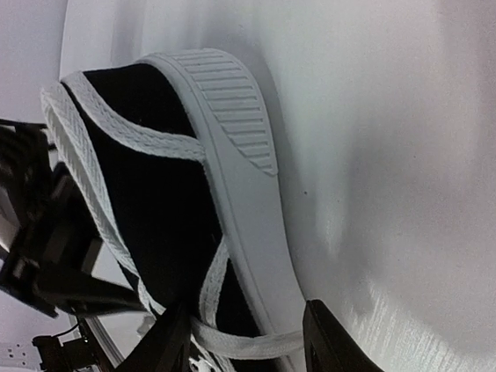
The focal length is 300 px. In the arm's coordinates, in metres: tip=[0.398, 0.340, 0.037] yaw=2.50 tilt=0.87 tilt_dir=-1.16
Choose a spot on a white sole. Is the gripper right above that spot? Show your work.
White sole: at (246, 205)
Going straight down, the gripper lands at: (268, 303)
Gap right in the picture ≈ -0.014 m
Gap up in the picture ≈ 0.035 m
Picture right, in the arm's axes = (cos(yaw), sin(yaw)) = (cos(2.50), sin(2.50)) = (-0.801, 0.598)
Picture up, in the arm's axes = (-sin(yaw), cos(yaw)) = (-0.598, -0.801)
Move = gap right × picture right + gap up × picture up = -0.014 × (-0.801, 0.598) + 0.035 × (-0.598, -0.801) = (-0.010, -0.036) m
Target = tip + move = (0.398, 0.340) + (-0.010, -0.036) = (0.388, 0.304) m
Length of the move = √((-0.010)² + (-0.036)²) = 0.037 m
Lined up (within 0.02 m)? 0.037 ≥ 0.02, so no
